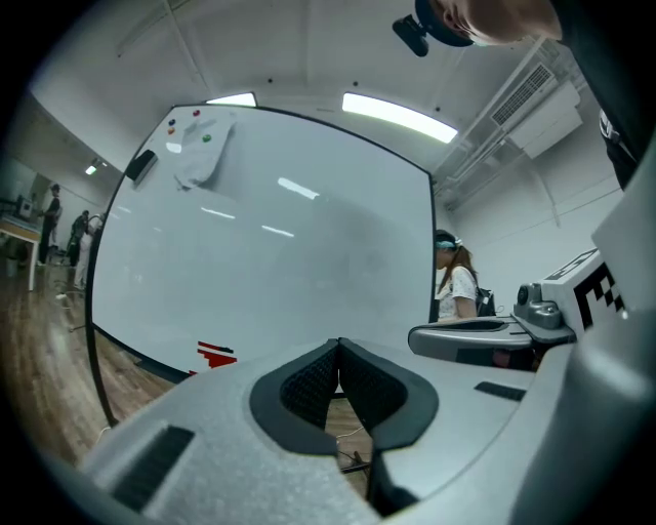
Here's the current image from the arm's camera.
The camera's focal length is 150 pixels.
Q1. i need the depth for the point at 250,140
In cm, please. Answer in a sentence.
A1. In this image, the depth of the point at 250,140 is roughly 38.1 centimetres.

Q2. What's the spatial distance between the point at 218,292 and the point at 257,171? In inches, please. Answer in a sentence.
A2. The distance from the point at 218,292 to the point at 257,171 is 13.5 inches.

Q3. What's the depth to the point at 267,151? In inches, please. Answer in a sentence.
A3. Measured from the camera, the point at 267,151 is 15.5 inches away.

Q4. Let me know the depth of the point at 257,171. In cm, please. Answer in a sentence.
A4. The estimated depth of the point at 257,171 from the camera is 38.0 centimetres.

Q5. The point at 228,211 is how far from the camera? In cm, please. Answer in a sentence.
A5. The depth of the point at 228,211 is 34.6 centimetres.

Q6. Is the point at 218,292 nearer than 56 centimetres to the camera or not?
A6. yes

